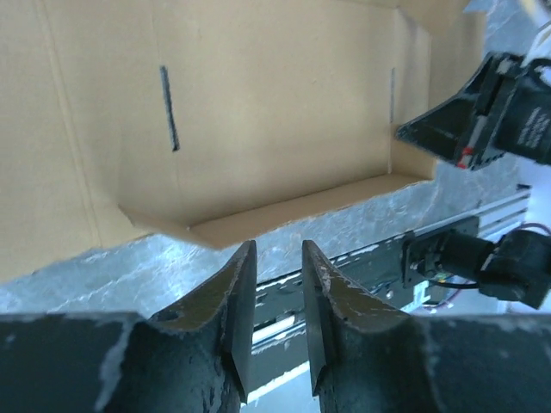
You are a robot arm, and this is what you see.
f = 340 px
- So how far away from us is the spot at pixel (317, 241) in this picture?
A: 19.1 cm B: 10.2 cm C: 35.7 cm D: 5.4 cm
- C
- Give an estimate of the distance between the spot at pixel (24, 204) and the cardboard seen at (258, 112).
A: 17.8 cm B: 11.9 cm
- A
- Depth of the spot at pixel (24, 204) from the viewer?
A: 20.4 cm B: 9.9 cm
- A
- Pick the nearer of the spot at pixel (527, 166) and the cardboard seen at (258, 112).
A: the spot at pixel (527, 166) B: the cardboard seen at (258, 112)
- B
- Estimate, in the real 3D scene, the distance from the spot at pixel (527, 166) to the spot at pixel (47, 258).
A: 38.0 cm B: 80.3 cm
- B
